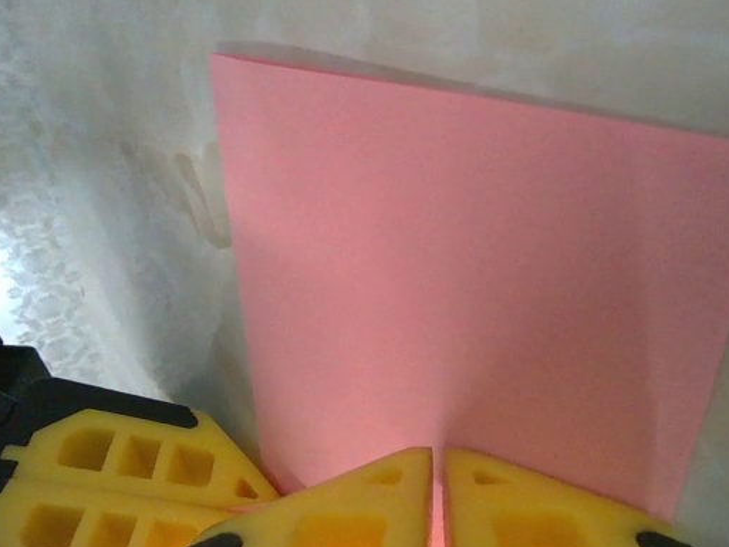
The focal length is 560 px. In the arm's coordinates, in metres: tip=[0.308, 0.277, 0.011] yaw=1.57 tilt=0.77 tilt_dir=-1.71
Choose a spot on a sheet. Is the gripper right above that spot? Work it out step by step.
Sheet: pixel (483, 287)
Going straight down, the gripper lands at: (448, 472)
Offset right in the picture ~ 0.007 m
Offset up in the picture ~ 0.036 m
Picture right, in the arm's axes = (cos(yaw), sin(yaw)) = (cos(1.57), sin(1.57)) = (0.001, 1.000)
Picture up, in the arm's axes = (-sin(yaw), cos(yaw)) = (-1.000, 0.001)
Move = offset right * picture right + offset up * picture up = 0.007 * (0.001, 1.000) + 0.036 * (-1.000, 0.001) = (-0.036, 0.007) m
Target = tip + move = (0.308, 0.277) + (-0.036, 0.007) = (0.272, 0.284) m
Distance to move = sqrt((-0.036)**2 + 0.007**2) = 0.037 m
Lined up (within 0.02 m)? 0.037 >= 0.02, so no
